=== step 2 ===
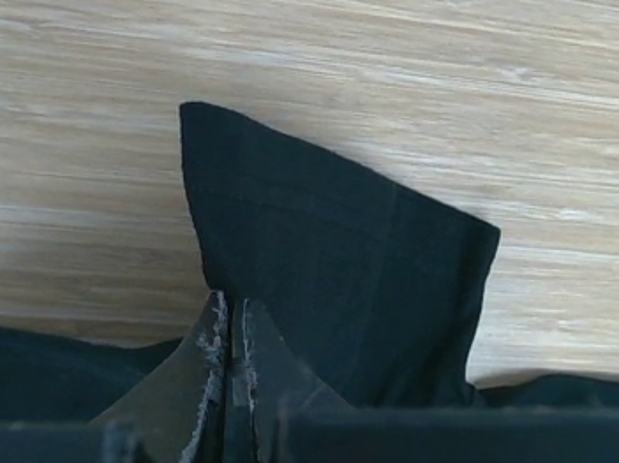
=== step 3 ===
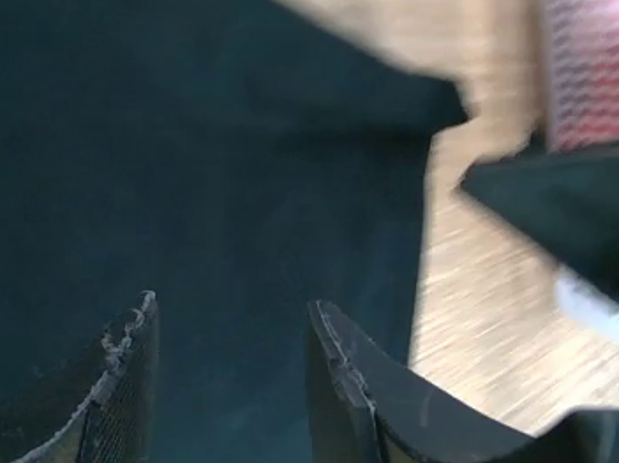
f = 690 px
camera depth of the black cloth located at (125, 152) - 25.8 cm
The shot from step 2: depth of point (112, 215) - 23.6 cm
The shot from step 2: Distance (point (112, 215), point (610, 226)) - 19.6 cm
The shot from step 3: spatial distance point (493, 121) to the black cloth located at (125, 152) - 28.8 cm
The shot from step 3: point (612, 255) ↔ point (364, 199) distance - 13.1 cm
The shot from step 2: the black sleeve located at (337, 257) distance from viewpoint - 26.0 cm
